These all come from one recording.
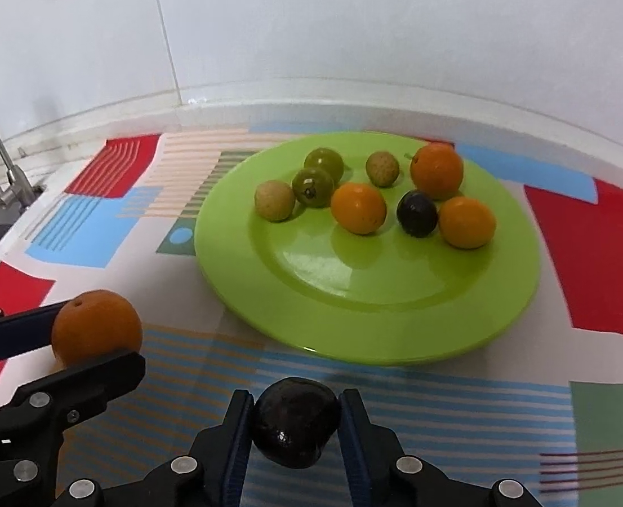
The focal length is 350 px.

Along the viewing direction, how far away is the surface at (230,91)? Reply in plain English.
The estimated depth of the surface at (230,91) from the camera is 321 mm.

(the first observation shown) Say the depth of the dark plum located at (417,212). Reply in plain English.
In camera coordinates, the dark plum located at (417,212) has a depth of 205 mm.

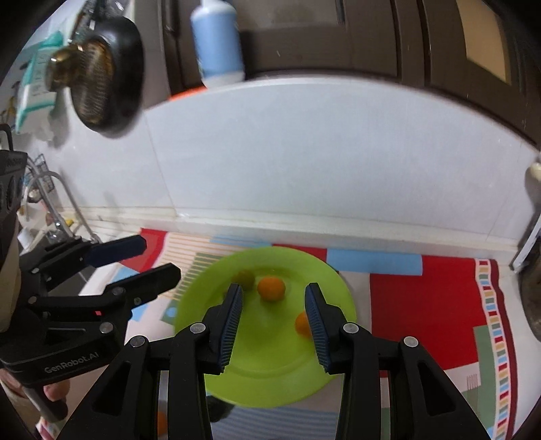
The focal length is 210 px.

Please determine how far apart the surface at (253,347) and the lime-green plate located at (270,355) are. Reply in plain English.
The surface at (253,347) and the lime-green plate located at (270,355) are 22 mm apart.

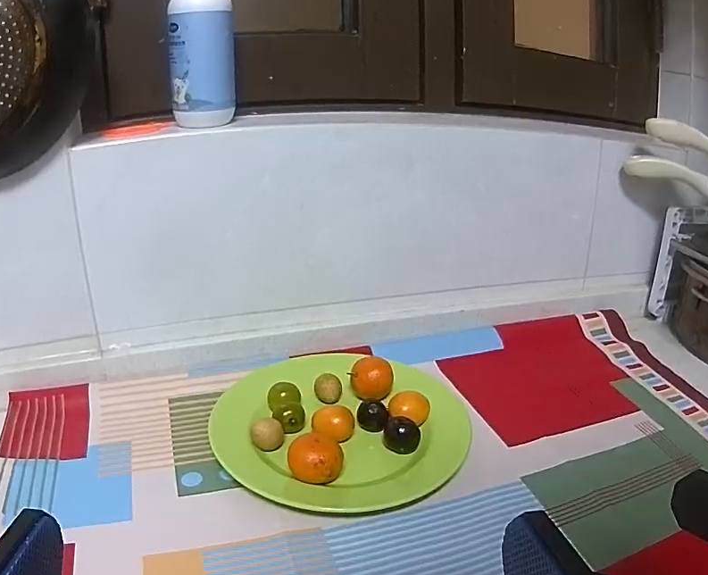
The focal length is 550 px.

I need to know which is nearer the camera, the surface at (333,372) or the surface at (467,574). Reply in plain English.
Comparing how far the surface at (333,372) and the surface at (467,574) are from the camera, the nearer is the surface at (467,574).

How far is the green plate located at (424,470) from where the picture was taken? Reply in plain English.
The distance from the camera to the green plate located at (424,470) is 403 mm.

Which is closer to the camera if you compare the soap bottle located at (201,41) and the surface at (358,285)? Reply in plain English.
The soap bottle located at (201,41) and the surface at (358,285) differ in depth, and the closer of them is the soap bottle located at (201,41).

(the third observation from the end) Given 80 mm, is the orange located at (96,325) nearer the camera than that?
nope

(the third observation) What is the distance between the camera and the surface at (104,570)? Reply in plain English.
In camera coordinates, the surface at (104,570) has a depth of 303 mm.

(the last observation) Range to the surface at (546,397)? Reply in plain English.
The surface at (546,397) has a depth from the camera of 526 mm.

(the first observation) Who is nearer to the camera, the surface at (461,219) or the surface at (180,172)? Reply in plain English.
Of the surface at (461,219) and the surface at (180,172), the lower depth value goes to the surface at (461,219).

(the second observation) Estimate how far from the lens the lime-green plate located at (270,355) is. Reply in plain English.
The picture puts the lime-green plate located at (270,355) at a depth of 204 mm.

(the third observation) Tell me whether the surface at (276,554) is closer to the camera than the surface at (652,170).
yep

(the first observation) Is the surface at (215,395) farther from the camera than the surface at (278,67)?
nope

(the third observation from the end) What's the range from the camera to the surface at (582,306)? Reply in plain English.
Looking through the camera, the surface at (582,306) is about 176 mm away.

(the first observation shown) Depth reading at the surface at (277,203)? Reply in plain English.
The distance from the camera to the surface at (277,203) is 219 mm.

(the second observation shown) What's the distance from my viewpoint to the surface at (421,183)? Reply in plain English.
The surface at (421,183) appears at a camera distance of 221 mm.

